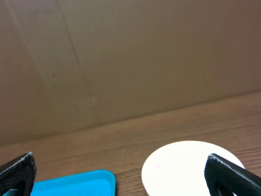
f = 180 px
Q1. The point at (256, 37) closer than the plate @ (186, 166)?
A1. no

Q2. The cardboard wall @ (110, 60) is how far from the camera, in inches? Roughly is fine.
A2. 23

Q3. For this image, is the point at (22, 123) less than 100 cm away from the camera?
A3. yes

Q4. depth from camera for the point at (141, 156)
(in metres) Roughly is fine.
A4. 0.46

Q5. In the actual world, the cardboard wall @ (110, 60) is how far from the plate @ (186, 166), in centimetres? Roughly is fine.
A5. 38

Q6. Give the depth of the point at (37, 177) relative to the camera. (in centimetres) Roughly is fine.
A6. 48

